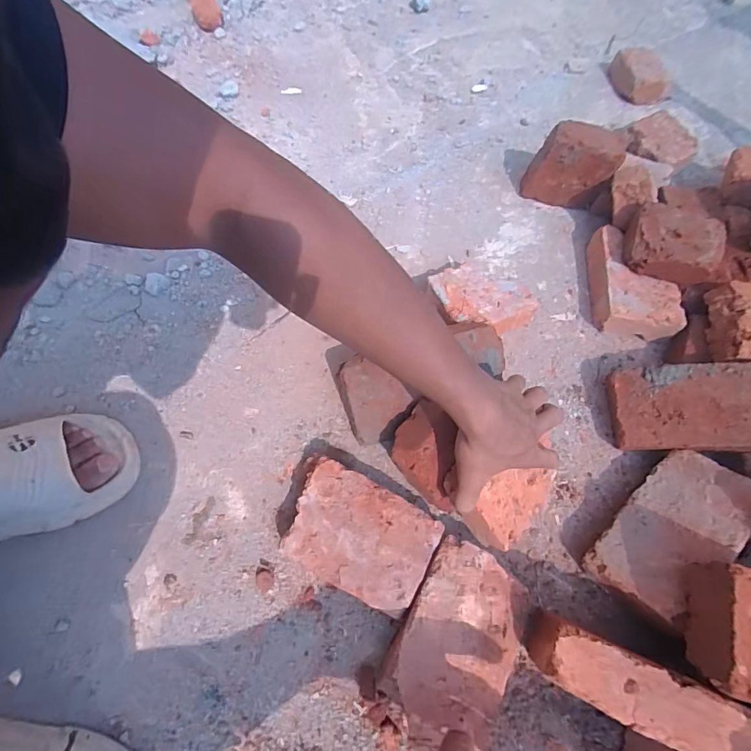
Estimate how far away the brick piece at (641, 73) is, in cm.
81.3
